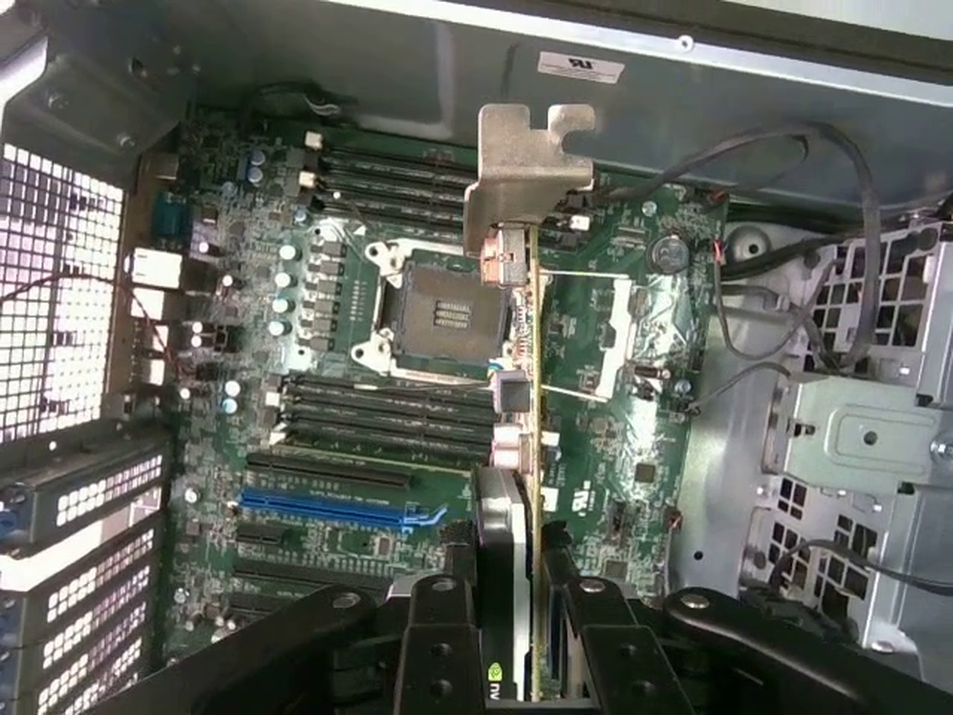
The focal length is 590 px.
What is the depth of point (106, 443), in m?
0.28
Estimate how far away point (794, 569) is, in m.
0.32
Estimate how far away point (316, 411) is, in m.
0.32
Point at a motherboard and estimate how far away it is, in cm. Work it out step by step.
Pixel: (338, 341)
Opposite edges: (175, 382), (684, 449)
Apparent size = √((684 − 175)² + (449 − 382)²) = 513 px
Actual size ≈ 28.8 cm
Distance from the camera = focal length × actual size / apparent size = 590 × 28.8 / 513 = 33.1 cm
